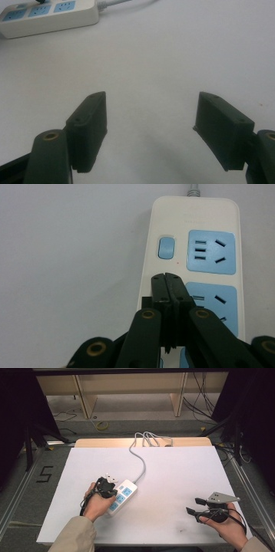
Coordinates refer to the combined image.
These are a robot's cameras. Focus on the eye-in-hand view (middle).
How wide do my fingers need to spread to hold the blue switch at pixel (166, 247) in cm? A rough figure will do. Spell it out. one centimetre
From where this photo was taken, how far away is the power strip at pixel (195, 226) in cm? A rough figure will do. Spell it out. thirteen centimetres
